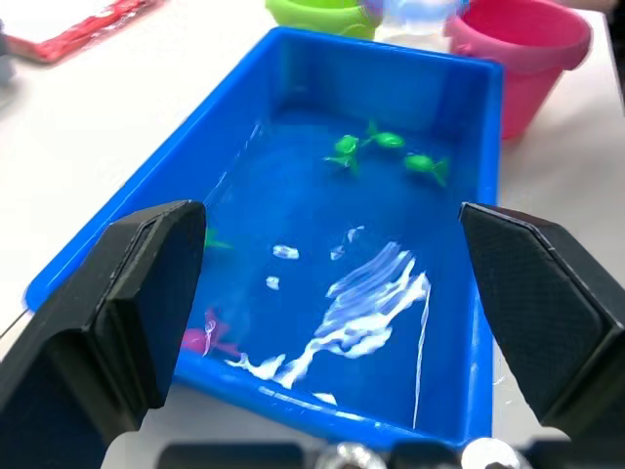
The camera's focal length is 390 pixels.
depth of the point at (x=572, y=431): 2.5 in
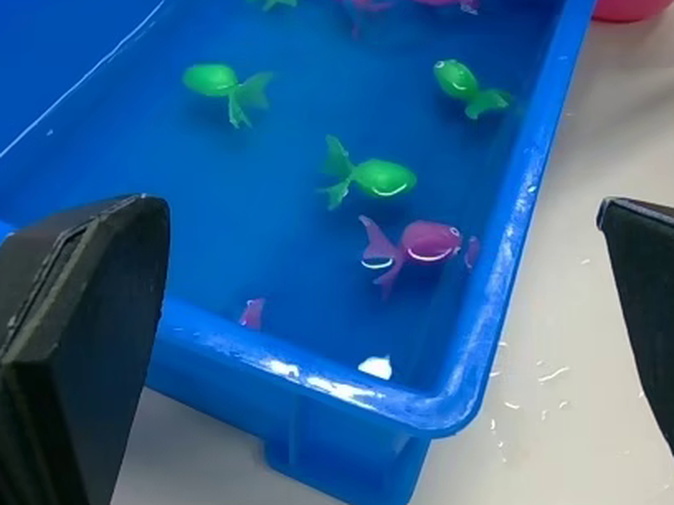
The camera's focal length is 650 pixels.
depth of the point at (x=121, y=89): 11.1 in
